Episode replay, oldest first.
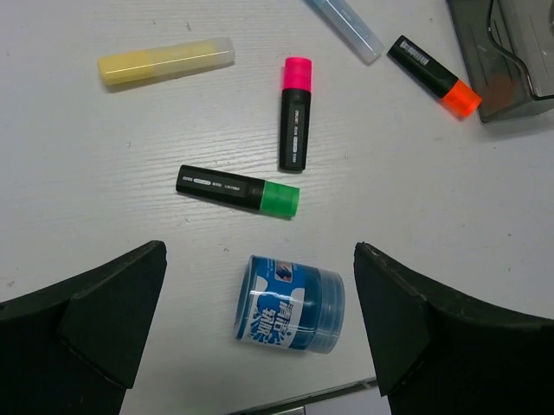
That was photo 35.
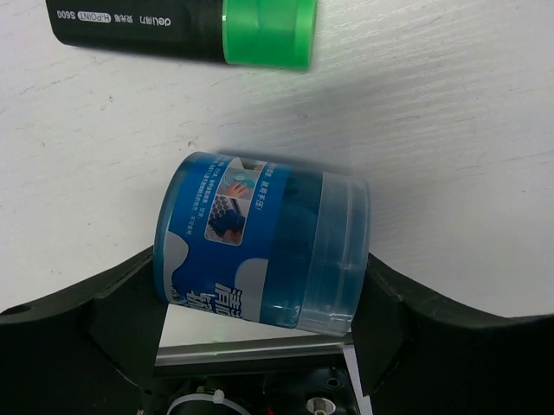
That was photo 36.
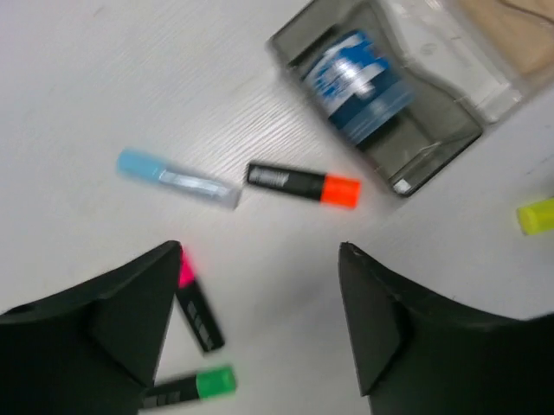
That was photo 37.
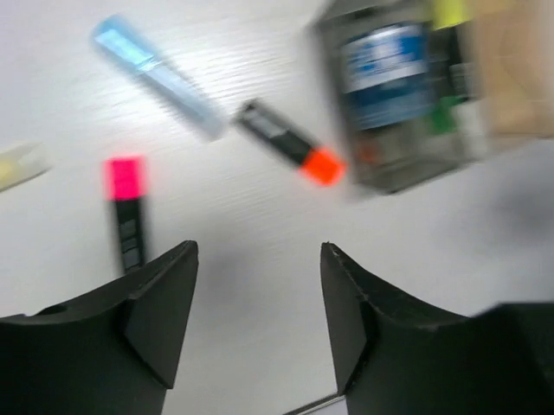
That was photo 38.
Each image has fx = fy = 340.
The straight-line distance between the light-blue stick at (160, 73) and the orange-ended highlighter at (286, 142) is 4.6 in.
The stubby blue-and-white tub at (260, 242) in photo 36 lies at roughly 4.2 in from the camera.
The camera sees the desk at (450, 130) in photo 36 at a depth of 5.6 in.
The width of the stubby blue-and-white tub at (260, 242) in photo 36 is 2.7 in.
